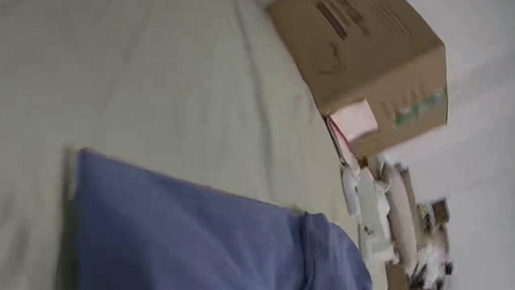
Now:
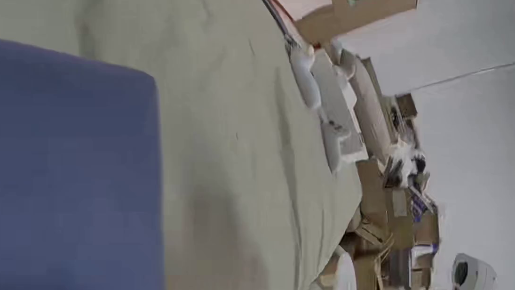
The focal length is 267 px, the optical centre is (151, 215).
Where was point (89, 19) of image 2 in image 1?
[269, 162]
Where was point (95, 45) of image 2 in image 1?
[272, 177]
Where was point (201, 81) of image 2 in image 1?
[302, 198]
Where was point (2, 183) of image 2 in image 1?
[258, 228]
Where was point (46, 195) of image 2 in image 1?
[266, 236]
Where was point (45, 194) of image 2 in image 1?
[266, 236]
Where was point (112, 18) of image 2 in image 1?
[275, 162]
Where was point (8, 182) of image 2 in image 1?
[259, 228]
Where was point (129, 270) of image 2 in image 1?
[282, 273]
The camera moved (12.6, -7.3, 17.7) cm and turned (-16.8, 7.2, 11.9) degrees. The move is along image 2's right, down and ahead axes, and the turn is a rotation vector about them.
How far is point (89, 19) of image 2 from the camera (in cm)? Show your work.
In image 1: (269, 162)
Lens distortion: too large to triangulate
Depth ≈ 13.1 cm
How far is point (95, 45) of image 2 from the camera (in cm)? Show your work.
In image 1: (272, 177)
Lens distortion: too large to triangulate
Depth ≈ 13.1 cm
